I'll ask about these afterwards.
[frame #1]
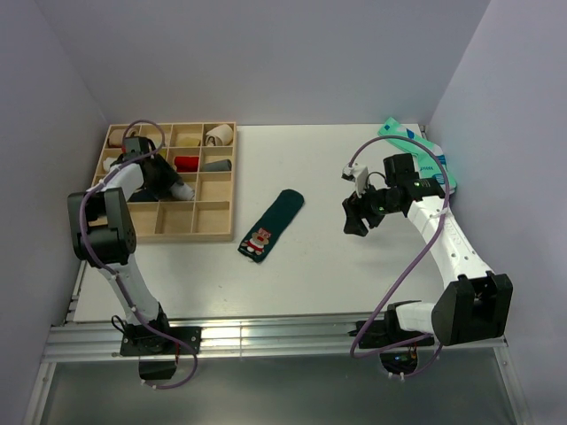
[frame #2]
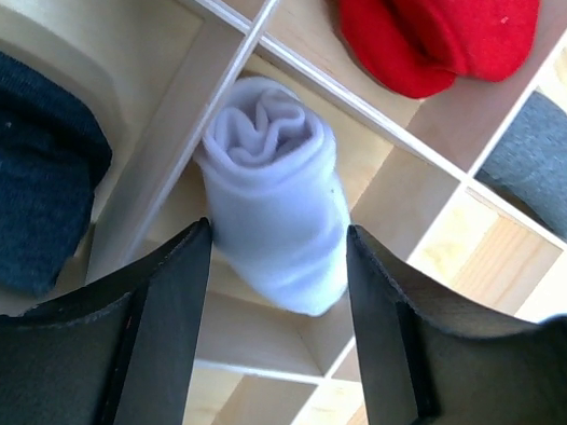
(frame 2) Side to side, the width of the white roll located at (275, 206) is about five centimetres.
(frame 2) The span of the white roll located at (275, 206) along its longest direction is nine centimetres.
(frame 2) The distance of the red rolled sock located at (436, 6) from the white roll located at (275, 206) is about nine centimetres.
